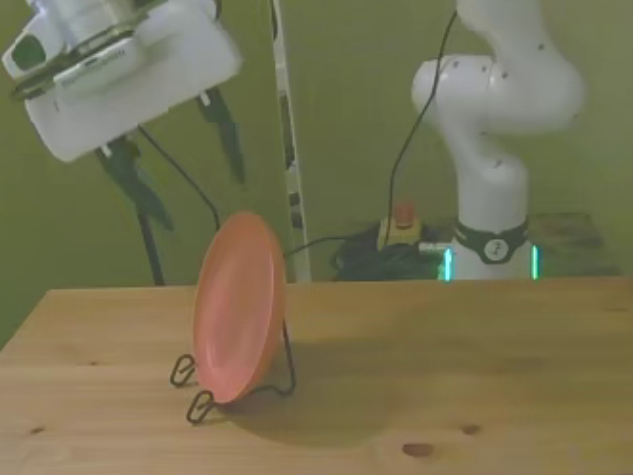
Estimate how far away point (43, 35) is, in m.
0.629
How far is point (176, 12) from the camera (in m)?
0.639
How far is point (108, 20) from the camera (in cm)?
62.4
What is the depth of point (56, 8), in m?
0.614
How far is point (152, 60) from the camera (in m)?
0.658
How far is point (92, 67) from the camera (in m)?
0.662
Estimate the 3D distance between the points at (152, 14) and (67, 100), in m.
0.114
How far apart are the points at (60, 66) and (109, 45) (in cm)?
5.0
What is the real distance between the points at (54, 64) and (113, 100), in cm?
5.5
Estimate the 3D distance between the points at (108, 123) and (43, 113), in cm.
5.8
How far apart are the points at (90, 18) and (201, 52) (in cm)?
9.3
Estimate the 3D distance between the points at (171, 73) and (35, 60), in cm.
11.4
